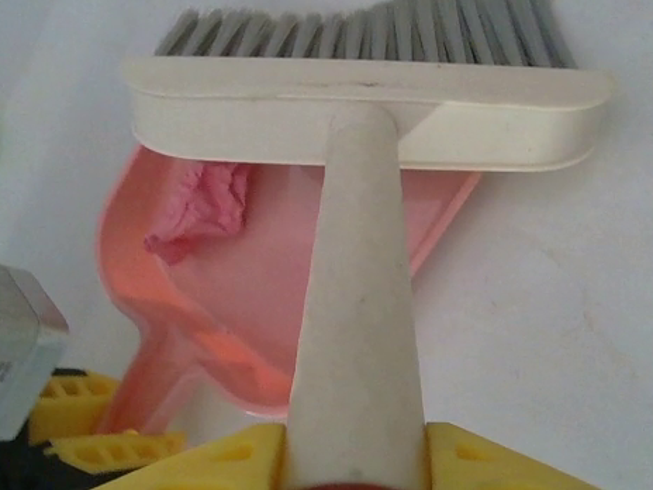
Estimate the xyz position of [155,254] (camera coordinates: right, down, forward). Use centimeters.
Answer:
(-7.9, 0.4, 26.0)

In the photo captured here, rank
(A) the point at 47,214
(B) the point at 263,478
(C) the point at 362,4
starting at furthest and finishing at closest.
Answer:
(A) the point at 47,214 → (C) the point at 362,4 → (B) the point at 263,478

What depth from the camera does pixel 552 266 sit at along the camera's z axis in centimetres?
20.0

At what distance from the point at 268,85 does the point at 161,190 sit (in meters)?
0.11

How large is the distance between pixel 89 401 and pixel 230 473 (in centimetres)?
18.3

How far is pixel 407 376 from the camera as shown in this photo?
0.09 metres

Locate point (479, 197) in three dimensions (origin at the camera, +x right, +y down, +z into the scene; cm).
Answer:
(5.9, -1.8, 21.2)

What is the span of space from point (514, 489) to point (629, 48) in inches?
7.07

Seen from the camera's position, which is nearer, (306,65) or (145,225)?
(306,65)

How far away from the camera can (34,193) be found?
317mm

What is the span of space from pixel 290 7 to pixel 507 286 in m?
0.16

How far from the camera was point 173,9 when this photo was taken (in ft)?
0.93

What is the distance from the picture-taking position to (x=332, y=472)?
0.08m

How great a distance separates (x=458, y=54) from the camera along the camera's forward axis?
0.20 meters

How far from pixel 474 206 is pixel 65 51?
245 millimetres

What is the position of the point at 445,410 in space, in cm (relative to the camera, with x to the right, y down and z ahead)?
(4.6, 6.4, 21.2)

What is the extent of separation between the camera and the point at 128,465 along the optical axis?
0.672 feet

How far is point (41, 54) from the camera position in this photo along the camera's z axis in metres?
0.32

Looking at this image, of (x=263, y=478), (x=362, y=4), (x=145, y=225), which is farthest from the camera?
(x=145, y=225)

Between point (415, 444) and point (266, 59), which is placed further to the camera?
point (266, 59)

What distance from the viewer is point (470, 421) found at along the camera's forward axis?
208 millimetres

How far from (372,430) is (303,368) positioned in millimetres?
19

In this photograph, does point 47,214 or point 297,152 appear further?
point 47,214
